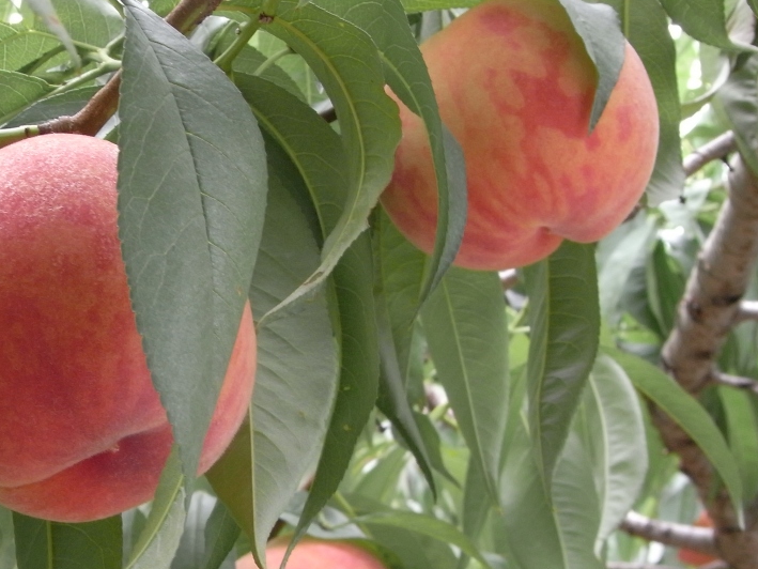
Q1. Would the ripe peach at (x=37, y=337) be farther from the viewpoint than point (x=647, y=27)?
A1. No.

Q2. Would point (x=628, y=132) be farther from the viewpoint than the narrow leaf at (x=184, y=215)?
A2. Yes.

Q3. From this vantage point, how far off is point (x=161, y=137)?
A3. Approx. 13.2 inches.

